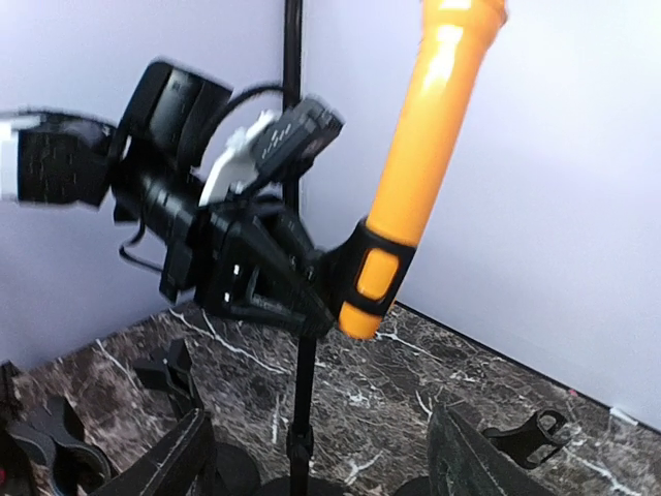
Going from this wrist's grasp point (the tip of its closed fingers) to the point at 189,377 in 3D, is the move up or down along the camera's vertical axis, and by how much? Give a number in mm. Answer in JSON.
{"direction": "down", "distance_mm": 40}

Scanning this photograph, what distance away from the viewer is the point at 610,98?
349 millimetres

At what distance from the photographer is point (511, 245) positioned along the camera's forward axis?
53.4 centimetres

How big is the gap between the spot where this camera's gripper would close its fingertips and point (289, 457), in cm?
18.5

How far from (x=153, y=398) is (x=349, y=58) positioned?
2.302ft

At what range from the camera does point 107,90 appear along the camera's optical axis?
472 mm

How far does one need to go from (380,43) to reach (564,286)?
53.6cm

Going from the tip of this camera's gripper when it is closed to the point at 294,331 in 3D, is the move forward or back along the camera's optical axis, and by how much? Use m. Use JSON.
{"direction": "forward", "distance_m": 0.110}

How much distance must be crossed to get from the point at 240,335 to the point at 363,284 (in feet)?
1.549

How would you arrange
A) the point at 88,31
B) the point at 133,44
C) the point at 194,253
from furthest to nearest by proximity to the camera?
the point at 133,44
the point at 88,31
the point at 194,253

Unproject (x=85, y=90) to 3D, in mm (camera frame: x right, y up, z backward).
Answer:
(-379, 255, -442)

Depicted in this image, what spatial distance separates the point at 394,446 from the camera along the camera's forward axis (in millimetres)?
418

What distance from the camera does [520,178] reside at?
49.1cm

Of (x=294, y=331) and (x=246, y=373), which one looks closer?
(x=294, y=331)

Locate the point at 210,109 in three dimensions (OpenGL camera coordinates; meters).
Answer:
(-0.079, 0.099, -0.229)

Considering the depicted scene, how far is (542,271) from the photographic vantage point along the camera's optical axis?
0.505 metres

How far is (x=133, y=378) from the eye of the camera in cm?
49.0

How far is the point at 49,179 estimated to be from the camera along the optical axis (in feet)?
0.637

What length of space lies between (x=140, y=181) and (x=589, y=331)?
25.67 inches

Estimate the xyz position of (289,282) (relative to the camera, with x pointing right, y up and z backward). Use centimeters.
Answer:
(-1.8, -1.9, -19.8)

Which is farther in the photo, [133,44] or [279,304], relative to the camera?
[133,44]

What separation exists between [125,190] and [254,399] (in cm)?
36.6

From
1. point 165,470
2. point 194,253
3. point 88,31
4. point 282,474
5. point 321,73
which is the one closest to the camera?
point 165,470

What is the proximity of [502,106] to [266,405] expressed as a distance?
0.576 meters

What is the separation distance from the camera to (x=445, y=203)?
1.972 ft

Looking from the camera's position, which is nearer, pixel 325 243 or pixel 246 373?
pixel 246 373

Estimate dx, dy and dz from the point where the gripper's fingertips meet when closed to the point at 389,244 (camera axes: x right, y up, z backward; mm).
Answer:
(35, 54, -86)
